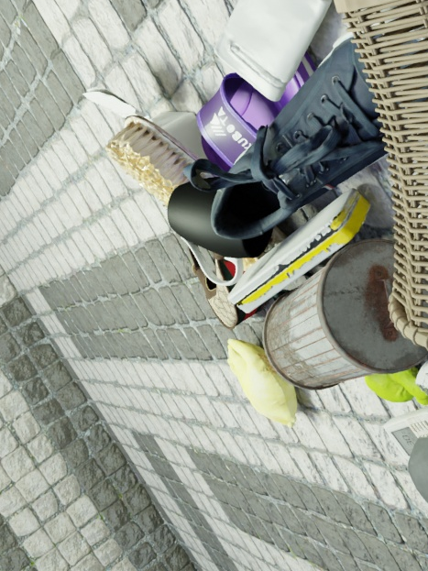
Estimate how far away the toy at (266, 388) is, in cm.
128.3
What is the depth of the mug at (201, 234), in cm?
91.6
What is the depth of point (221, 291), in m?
1.16
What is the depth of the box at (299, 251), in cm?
89.2
